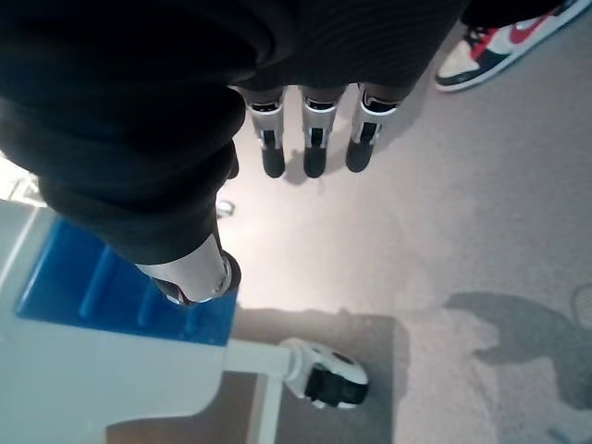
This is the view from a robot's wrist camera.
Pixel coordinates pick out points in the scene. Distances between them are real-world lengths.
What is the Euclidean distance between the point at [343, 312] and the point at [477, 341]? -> roughly 231 millimetres
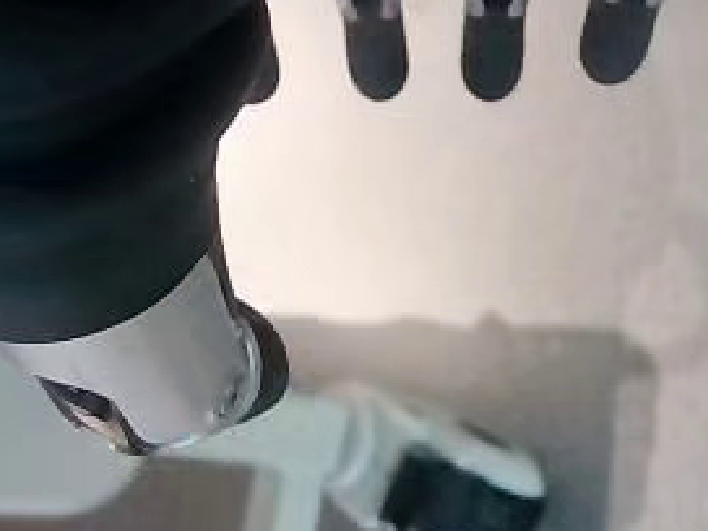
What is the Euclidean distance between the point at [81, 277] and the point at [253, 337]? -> roughly 64 millimetres
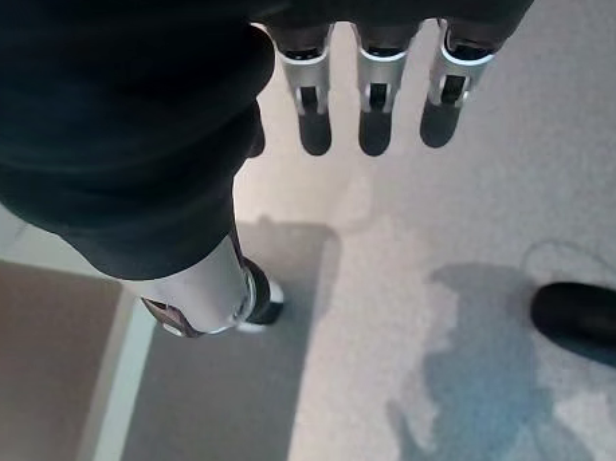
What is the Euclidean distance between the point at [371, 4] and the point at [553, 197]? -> roughly 418 millimetres
